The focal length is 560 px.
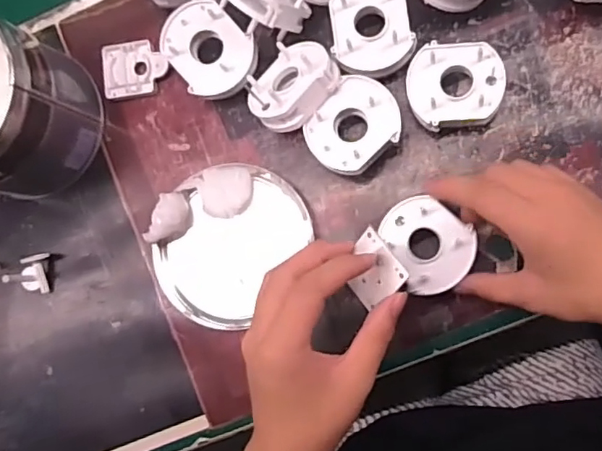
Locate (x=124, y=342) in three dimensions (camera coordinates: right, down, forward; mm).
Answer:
(-142, 97, 484)

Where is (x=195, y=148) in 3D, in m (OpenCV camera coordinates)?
(-0.084, -0.063, 0.483)

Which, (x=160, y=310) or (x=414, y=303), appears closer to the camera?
(x=414, y=303)

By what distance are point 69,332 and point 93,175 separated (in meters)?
0.13

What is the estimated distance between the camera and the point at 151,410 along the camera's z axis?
475 millimetres

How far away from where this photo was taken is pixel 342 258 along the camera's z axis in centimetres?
34.5

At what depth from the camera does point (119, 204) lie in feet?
1.62

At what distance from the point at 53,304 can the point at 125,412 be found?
0.11m

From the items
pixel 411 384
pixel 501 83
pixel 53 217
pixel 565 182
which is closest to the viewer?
pixel 565 182

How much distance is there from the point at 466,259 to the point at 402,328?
73 mm

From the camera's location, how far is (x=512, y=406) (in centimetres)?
55.4

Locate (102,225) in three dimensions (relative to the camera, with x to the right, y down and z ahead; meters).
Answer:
(-0.163, 0.001, 0.499)

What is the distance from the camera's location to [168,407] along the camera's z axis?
47.2 cm

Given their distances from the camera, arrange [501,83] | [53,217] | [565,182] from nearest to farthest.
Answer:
1. [565,182]
2. [501,83]
3. [53,217]

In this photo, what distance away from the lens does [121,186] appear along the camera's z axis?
1.624ft

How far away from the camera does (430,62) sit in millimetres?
407

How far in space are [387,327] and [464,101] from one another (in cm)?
17.7

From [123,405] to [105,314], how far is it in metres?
0.08

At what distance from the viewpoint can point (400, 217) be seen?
409 mm

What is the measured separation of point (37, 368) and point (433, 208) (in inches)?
14.01

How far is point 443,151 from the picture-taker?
0.43 meters

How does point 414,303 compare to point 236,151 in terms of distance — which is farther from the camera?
point 236,151

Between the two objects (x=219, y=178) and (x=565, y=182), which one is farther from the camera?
(x=219, y=178)
